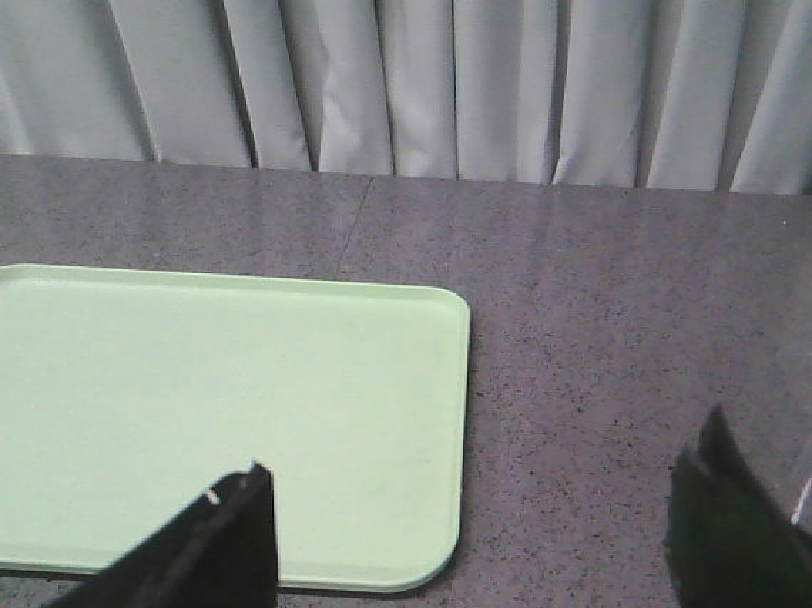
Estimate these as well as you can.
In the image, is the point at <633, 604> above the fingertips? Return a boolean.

False

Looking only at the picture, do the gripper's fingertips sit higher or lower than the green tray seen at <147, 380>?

Lower

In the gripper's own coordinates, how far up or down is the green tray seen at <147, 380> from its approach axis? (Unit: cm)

Down: 12.1 centimeters

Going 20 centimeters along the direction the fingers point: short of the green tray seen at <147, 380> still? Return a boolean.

True

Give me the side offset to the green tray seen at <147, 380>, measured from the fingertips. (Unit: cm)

Left: 20.0 centimeters

